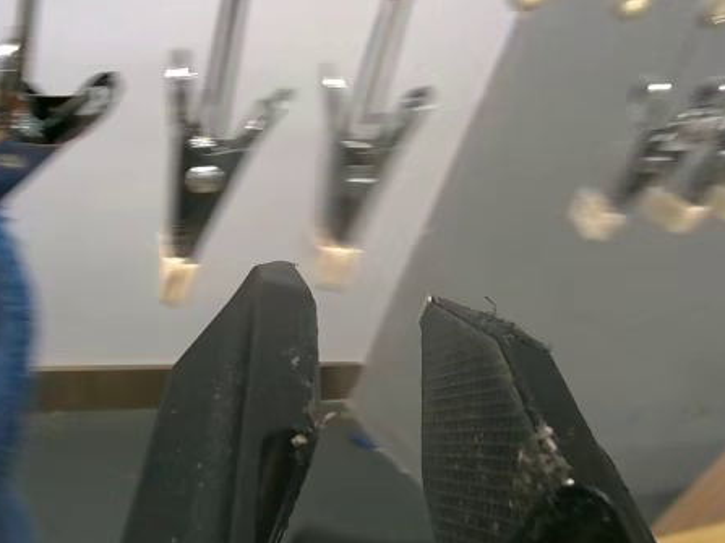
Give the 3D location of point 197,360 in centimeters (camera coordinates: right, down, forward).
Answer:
(-1.9, 1.0, 7.2)

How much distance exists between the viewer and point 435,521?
82 millimetres

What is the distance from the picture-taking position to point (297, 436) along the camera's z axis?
2.68 inches

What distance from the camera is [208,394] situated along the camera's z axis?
0.066 metres

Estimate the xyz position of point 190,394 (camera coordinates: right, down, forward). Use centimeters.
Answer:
(-1.8, 1.3, 6.7)

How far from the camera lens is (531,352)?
0.082m

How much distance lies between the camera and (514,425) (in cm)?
7.2

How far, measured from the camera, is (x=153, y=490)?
2.35 inches

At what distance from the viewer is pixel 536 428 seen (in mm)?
69

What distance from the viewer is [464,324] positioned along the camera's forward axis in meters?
0.091

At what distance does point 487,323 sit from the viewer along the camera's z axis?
3.48 inches

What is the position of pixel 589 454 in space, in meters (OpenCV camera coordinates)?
(0.024, 0.019, 0.068)
